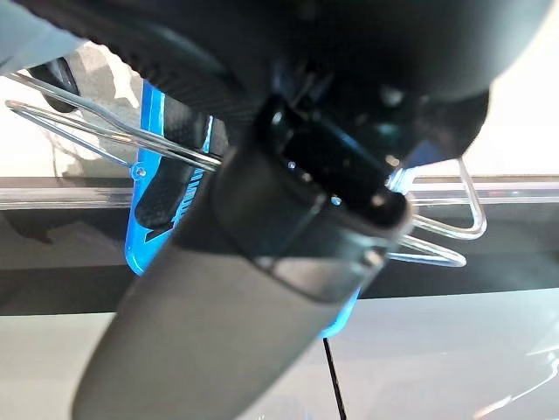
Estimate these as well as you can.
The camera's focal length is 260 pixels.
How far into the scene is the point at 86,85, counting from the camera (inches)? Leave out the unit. 18.7
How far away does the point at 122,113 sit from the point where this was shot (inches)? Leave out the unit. 19.7
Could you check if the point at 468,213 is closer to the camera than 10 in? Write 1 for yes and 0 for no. 0
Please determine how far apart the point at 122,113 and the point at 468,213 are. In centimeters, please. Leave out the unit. 74.5
